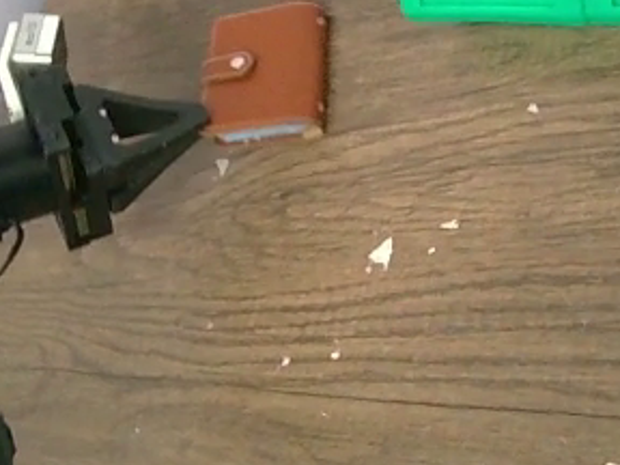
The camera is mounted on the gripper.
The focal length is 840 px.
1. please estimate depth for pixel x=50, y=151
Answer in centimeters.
44.8 centimeters or so.
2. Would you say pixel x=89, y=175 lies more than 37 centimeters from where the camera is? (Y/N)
Y
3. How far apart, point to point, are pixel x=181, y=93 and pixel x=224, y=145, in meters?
Somewhere around 0.089 meters.
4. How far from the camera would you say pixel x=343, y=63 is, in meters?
Estimated at 0.541 meters.
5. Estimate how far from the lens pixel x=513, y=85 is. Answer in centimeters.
That's 44.6 centimeters.
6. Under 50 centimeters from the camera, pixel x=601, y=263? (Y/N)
Y
